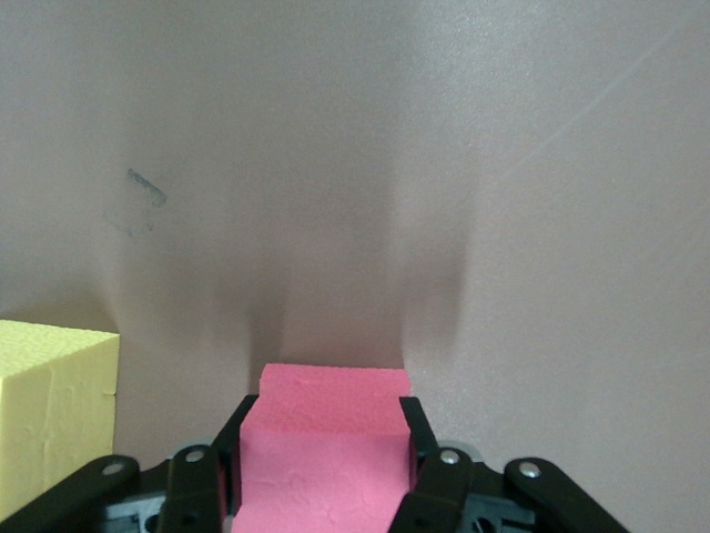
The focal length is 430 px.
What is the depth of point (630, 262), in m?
0.18
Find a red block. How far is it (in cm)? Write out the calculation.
Position in the image: (327, 468)
Edges: (240, 448), (411, 448)
Span in pixels = 411 - 240 = 171 px
Actual span ≈ 4.9 cm
Distance from the camera = focal length · actual span / span in pixels = 430 · 4.9 / 171 = 12.3 cm
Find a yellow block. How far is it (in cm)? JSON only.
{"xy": [56, 412], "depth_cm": 15.2}
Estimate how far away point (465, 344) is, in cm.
18.2
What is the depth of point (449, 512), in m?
0.09
